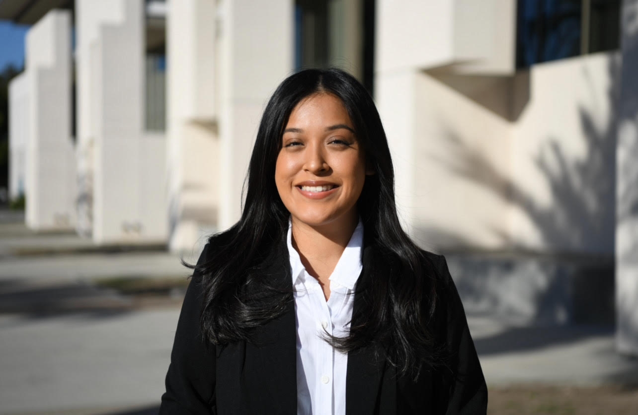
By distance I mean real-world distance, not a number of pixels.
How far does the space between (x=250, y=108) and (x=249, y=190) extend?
13.1 metres

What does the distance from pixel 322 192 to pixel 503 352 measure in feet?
19.3

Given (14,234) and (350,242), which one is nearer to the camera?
(350,242)

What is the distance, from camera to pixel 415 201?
10.9 meters

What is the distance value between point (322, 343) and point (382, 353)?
178 millimetres

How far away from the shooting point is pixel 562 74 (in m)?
10.7

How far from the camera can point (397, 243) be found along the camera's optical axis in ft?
8.52

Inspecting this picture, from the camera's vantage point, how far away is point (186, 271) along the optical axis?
14086 millimetres

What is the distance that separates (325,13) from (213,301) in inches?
618

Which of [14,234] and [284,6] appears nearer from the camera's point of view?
[284,6]

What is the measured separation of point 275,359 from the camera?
230 centimetres

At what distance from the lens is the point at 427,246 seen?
10852 mm

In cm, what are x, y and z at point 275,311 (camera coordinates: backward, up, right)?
(-236, -30, -13)

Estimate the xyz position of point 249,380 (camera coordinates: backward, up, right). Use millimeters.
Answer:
(-2320, -493, -198)

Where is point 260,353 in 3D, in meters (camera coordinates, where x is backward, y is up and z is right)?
(-2.32, -0.42, -0.17)

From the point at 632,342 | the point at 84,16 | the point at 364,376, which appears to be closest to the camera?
the point at 364,376

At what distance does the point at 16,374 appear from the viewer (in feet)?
23.9

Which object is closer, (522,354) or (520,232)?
(522,354)

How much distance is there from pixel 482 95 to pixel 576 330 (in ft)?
12.4

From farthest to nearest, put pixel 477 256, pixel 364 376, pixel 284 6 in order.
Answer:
pixel 284 6 > pixel 477 256 > pixel 364 376

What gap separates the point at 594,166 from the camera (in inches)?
404

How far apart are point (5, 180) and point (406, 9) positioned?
58.3 metres

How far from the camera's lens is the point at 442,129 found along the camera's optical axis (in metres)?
11.0
